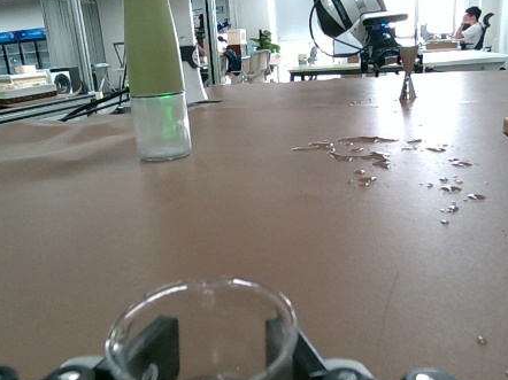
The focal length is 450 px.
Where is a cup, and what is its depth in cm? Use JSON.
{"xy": [200, 355], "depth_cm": 15.5}
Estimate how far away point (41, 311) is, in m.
0.243
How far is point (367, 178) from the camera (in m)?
0.436
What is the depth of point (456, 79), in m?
1.318
